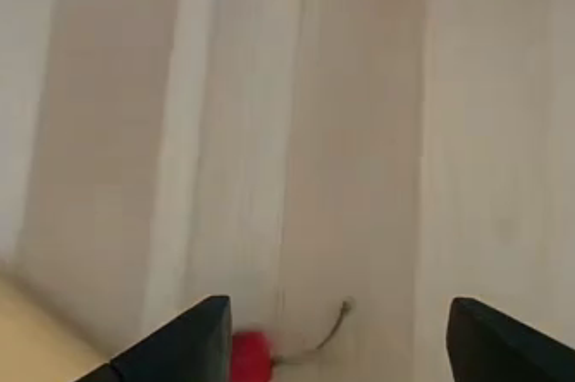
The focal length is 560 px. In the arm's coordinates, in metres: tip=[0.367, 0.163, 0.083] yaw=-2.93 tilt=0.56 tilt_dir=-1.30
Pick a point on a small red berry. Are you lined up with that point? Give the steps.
Small red berry: at (250, 365)
Going straight down, the gripper lands at: (331, 331)
Gap right in the picture ≈ -0.027 m
Gap up in the picture ≈ -0.011 m
Picture right, in the arm's axes = (cos(yaw), sin(yaw)) = (cos(-2.93), sin(-2.93)) = (-0.978, -0.210)
Picture up, in the arm's axes = (-sin(yaw), cos(yaw)) = (0.210, -0.978)
Move = gap right * picture right + gap up * picture up = -0.027 * (-0.978, -0.210) + (-0.011) * (0.210, -0.978) = (0.024, 0.016) m
Goal = tip + move = (0.367, 0.163) + (0.024, 0.016) = (0.391, 0.179) m
Distance to move = sqrt(0.024^2 + 0.016^2) = 0.029 m
Lined up (within 0.02 m)? 0.029 >= 0.02, so no
